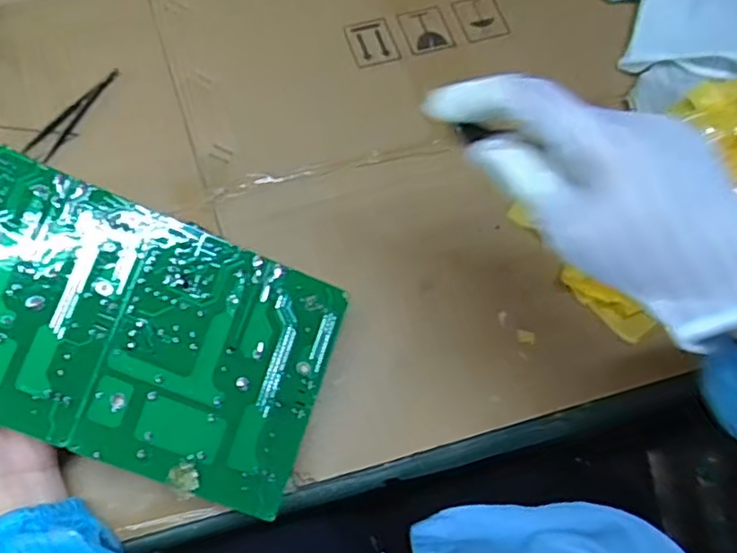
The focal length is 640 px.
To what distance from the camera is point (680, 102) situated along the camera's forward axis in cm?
52.8

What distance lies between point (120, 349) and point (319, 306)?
0.386 ft

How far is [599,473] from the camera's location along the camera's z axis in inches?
44.87

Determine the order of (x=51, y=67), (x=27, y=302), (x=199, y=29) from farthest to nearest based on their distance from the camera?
1. (x=199, y=29)
2. (x=51, y=67)
3. (x=27, y=302)

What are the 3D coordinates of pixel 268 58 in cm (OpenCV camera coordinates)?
(-8.2, -16.8, 49.6)

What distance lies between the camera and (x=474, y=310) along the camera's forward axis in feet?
1.520

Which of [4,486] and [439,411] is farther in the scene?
[439,411]

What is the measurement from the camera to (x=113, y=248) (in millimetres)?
332

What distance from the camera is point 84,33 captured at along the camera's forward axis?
1.514 ft

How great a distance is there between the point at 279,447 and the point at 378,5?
362mm

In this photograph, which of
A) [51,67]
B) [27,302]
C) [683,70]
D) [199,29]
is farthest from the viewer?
[683,70]

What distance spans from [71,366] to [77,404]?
0.021 meters

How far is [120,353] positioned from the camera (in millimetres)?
326

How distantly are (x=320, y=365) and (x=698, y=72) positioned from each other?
1.208ft

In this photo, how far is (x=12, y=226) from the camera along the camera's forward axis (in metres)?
0.311

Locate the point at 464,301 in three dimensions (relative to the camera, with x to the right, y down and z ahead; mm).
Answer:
(58, 18, 463)

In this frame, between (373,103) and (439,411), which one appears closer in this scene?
(439,411)

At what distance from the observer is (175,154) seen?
449mm

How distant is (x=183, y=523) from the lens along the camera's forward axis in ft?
1.228

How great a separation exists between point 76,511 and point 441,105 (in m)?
0.296

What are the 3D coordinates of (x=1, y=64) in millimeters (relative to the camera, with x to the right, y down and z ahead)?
(-278, -162, 439)

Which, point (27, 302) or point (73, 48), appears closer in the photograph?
point (27, 302)

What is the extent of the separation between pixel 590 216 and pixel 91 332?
9.75 inches
